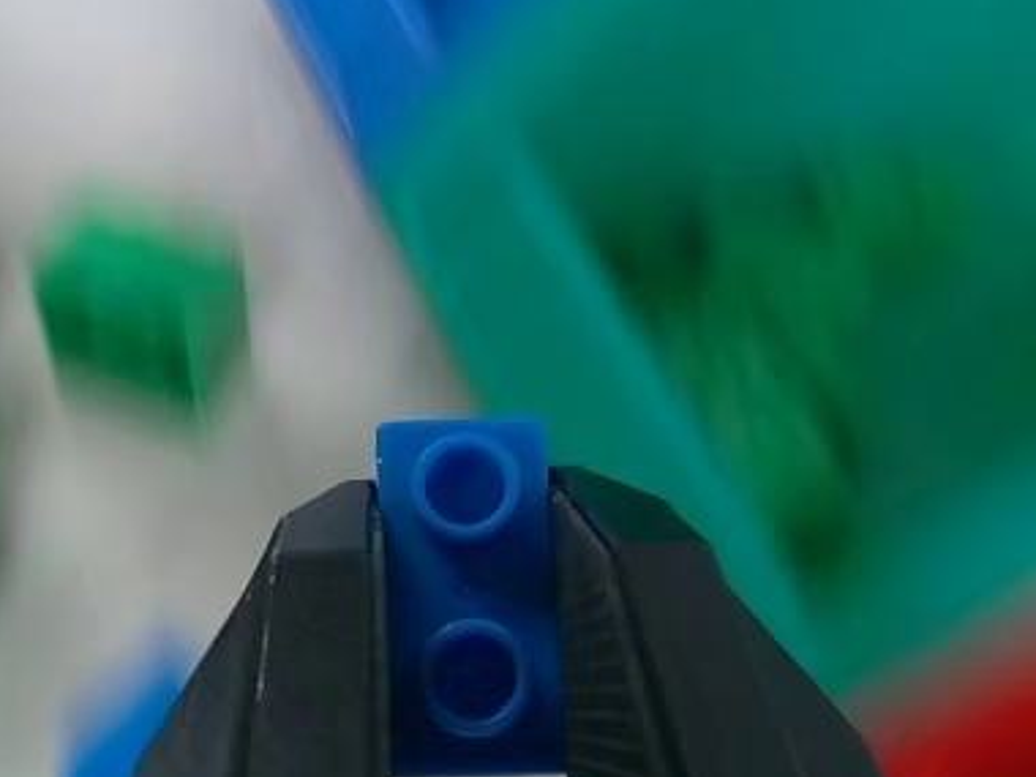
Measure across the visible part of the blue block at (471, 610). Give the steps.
True size ≈ 3.0 cm
Edges: (460, 420), (481, 774)
Apparent size = √((481 - 460)² + (774 - 420)²) = 355 px
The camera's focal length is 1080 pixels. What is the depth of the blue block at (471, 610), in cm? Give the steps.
Depth = focal length · true size / apparent size = 1080 · 3.0 / 355 = 9.1 cm
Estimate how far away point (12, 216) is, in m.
0.241
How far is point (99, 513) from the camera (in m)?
0.201
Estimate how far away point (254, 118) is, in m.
0.265
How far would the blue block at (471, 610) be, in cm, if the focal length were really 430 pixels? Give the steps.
Depth = focal length · true size / apparent size = 430 · 3.0 / 355 = 3.6 cm
